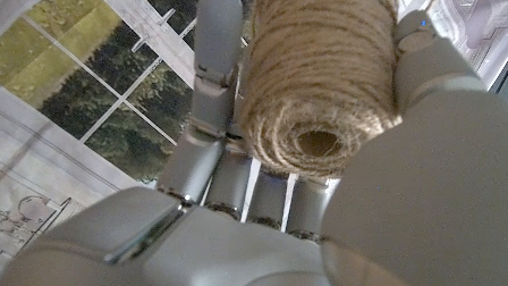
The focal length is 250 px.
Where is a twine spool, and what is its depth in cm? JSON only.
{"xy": [319, 107], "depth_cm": 7.9}
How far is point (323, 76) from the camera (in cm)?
7.9
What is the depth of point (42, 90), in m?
0.316
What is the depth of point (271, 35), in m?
0.090
